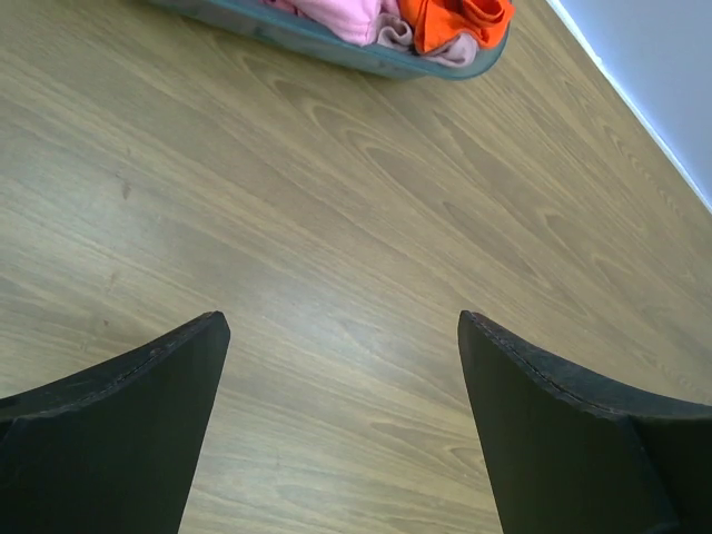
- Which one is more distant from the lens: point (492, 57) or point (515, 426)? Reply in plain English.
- Of point (492, 57) and point (515, 426), the camera is farther from point (492, 57).
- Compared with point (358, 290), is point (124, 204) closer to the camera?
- Yes
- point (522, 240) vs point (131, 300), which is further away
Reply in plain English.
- Seen from the camera, of point (522, 240) and point (131, 300) the further one is point (522, 240).
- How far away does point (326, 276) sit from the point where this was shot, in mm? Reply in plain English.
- Point (326, 276) lies at roughly 352 mm from the camera.
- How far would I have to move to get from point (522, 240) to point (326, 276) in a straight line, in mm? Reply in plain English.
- Point (326, 276) lies at a distance from point (522, 240) of about 242 mm.
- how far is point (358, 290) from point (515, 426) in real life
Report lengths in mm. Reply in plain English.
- The distance separating point (515, 426) and point (358, 290) is roughly 271 mm.
